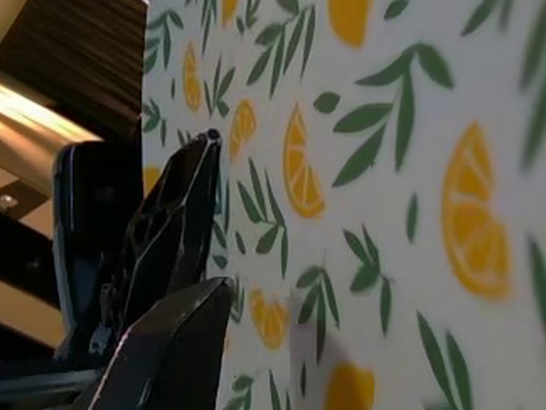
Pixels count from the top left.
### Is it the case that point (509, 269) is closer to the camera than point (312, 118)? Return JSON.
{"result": true}

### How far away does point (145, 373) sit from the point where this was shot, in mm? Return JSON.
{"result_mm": 81}

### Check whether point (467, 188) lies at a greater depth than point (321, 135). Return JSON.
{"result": false}

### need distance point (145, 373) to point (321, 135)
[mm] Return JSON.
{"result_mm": 46}

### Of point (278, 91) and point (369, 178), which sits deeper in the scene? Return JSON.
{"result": "point (278, 91)"}

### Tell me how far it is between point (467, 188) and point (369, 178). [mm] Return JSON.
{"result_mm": 22}

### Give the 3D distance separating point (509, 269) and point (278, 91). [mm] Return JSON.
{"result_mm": 69}

